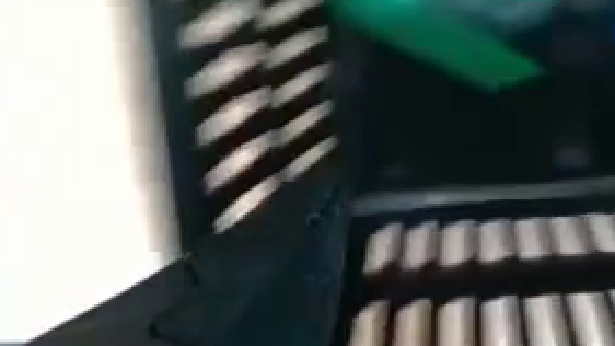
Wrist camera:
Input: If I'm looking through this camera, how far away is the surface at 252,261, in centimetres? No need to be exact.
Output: 8 cm.
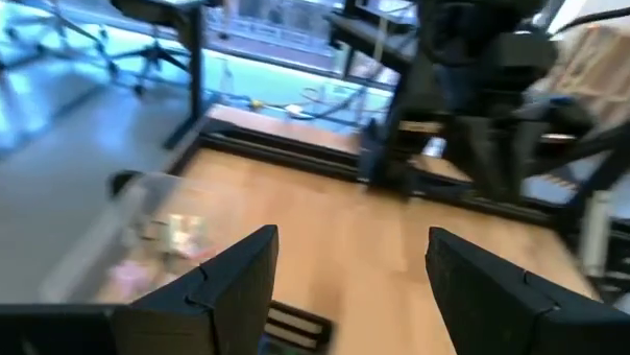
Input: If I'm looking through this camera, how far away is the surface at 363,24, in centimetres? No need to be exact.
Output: 110 cm.
